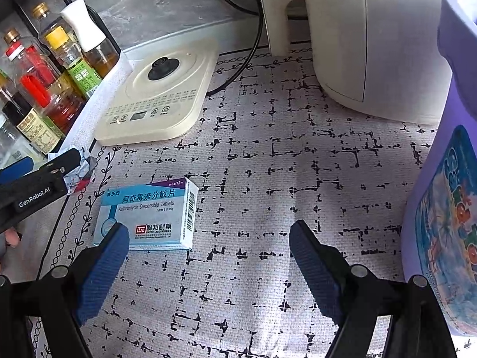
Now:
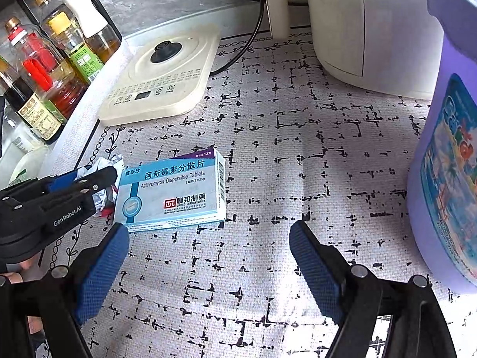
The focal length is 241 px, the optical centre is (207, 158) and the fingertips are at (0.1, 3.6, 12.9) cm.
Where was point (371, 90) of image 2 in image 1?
[372, 115]
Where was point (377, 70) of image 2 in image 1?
[379, 93]
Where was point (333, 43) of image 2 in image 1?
[333, 65]
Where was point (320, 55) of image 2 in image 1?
[320, 77]
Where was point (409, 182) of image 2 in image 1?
[405, 218]
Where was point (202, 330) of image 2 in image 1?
[188, 356]
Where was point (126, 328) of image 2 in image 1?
[117, 348]
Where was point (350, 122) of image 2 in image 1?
[348, 150]
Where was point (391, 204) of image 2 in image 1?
[385, 240]
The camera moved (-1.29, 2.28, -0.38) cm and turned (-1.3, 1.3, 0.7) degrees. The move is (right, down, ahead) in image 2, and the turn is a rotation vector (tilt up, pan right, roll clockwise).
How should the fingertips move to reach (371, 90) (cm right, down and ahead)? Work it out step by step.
Match in image 1: (372, 115)
Lens distortion: too large to triangulate
Depth by eye ≈ 20.7 cm
Right of the camera ≈ 17.6 cm
Down from the camera ≈ -7.3 cm
From the fingertips = (right, down, depth) - fingertips = (17.6, -7.3, 20.7) - (0.1, 3.6, 12.9) = (17.5, -10.9, 7.8) cm
Between the fingers? no
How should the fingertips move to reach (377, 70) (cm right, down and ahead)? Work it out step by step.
Match in image 1: (379, 93)
Lens distortion: too large to triangulate
Depth by eye ≈ 18.4 cm
Right of the camera ≈ 17.0 cm
Down from the camera ≈ -8.8 cm
From the fingertips = (right, down, depth) - fingertips = (17.0, -8.8, 18.4) - (0.1, 3.6, 12.9) = (16.9, -12.4, 5.5) cm
Between the fingers? no
